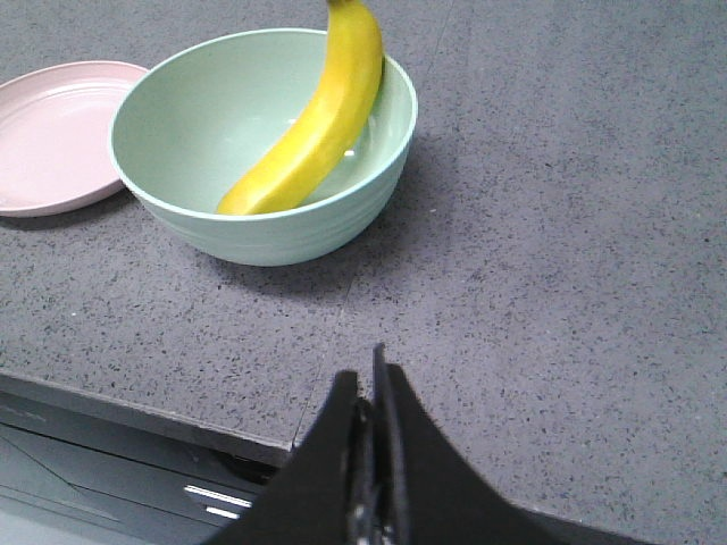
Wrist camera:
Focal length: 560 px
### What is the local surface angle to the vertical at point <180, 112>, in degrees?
20

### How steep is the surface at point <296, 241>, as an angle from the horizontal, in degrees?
76

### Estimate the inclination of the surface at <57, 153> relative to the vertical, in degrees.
90

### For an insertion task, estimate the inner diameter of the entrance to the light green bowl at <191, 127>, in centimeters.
18.7

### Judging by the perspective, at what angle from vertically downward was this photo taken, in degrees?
38

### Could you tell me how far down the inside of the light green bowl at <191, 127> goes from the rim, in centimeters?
8.7

